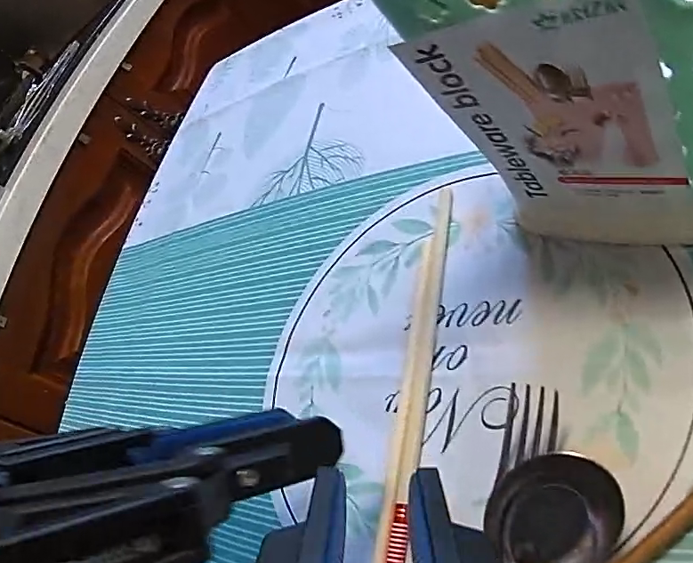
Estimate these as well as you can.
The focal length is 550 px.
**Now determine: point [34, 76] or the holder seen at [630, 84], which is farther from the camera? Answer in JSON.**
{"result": "point [34, 76]"}

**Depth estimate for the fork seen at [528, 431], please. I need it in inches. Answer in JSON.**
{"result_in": 7.2}

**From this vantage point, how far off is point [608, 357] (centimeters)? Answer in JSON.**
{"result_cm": 17.9}

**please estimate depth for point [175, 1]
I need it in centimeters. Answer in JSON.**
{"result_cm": 74.1}

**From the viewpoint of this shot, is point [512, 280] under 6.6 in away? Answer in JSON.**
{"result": false}

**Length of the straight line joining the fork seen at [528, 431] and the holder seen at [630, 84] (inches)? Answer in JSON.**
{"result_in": 4.9}

